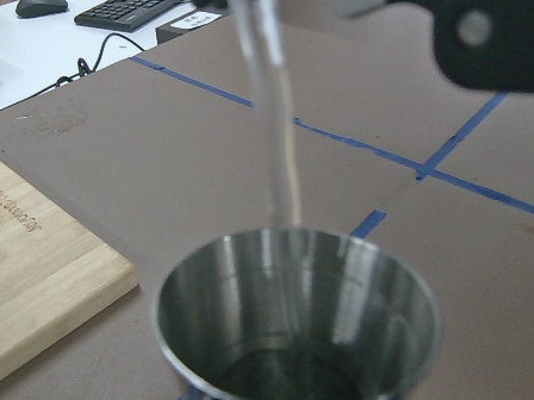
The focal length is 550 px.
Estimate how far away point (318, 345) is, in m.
0.178
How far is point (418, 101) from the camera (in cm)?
56.5
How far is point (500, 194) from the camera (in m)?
0.433
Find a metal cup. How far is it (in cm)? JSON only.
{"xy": [293, 331], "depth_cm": 17.8}
